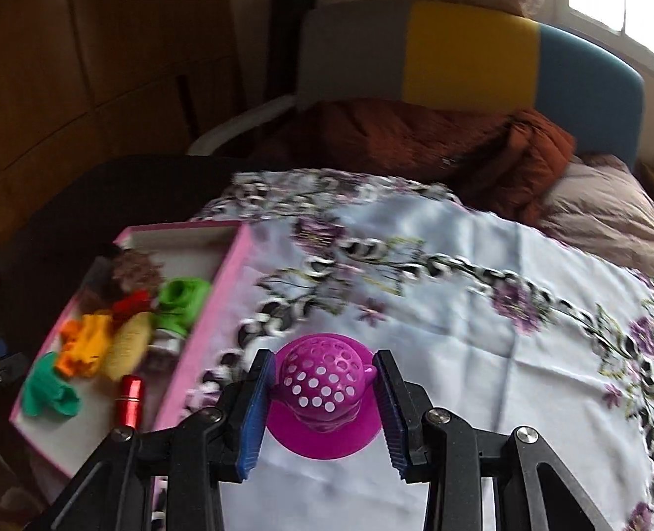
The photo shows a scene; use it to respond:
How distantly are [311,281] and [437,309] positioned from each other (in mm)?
124

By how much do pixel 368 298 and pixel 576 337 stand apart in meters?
0.227

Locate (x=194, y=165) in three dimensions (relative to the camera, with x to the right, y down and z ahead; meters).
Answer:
(-0.261, -0.201, 0.539)

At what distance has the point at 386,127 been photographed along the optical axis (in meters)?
0.649

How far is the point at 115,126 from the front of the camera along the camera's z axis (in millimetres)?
805

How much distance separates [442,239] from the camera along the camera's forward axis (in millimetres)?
328

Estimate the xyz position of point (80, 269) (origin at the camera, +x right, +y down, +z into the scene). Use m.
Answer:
(-0.364, 0.002, 0.341)

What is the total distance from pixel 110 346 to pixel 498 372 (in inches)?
13.27

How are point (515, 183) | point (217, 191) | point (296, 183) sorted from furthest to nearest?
point (515, 183) > point (217, 191) > point (296, 183)

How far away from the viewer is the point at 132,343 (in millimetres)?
214

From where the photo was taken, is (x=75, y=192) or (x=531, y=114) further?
(x=75, y=192)

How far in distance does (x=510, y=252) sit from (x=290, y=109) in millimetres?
899

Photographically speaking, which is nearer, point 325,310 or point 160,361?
point 160,361

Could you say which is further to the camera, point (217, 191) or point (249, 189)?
point (217, 191)

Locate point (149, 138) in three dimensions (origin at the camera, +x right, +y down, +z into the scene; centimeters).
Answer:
(-68.6, -50.3, 95.9)

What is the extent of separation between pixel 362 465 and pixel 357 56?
98.4 cm

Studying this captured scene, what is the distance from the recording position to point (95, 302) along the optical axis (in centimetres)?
28.3

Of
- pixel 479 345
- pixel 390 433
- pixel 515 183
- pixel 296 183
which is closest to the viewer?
pixel 390 433

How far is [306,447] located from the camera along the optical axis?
10.8 cm

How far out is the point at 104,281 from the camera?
0.264 meters

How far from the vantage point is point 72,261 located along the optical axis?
36.0 cm

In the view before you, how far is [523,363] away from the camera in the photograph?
215mm

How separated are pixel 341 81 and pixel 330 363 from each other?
3.167 ft
